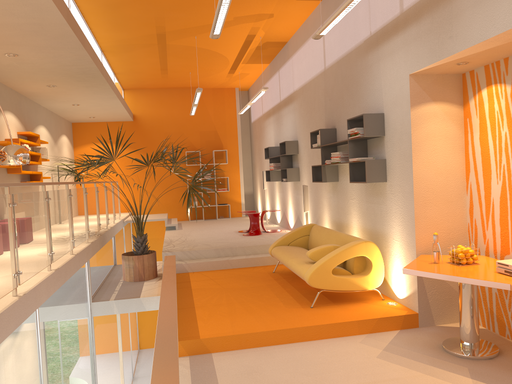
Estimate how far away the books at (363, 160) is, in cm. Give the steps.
Edges: (349, 160), (374, 158)
Physical size: about 30.1 cm
Apparent size = sqrt((374 - 349)^2 + (160 - 158)^2) = 25 px
Focal length: about 440 px
Distance from the camera = focal length * physical size / apparent size = 440 * 30.1 / 25 = 529.8 cm
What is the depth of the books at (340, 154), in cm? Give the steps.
Edges: (330, 154), (348, 154)
Physical size: about 24.0 cm
Apparent size = 348 - 330 = 18 px
Distance from the camera = focal length * physical size / apparent size = 440 * 24.0 / 18 = 586.7 cm
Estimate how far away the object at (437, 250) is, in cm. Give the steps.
Edges: (436, 232), (436, 263)
Physical size: about 28.6 cm
Apparent size = 263 - 232 = 31 px
Distance from the camera = focal length * physical size / apparent size = 440 * 28.6 / 31 = 405.9 cm
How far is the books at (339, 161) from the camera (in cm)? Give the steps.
Edges: (331, 161), (348, 160)
Physical size: about 23.4 cm
Apparent size = sqrt((348 - 331)^2 + (161 - 160)^2) = 17 px
Distance from the camera = focal length * physical size / apparent size = 440 * 23.4 / 17 = 605.6 cm
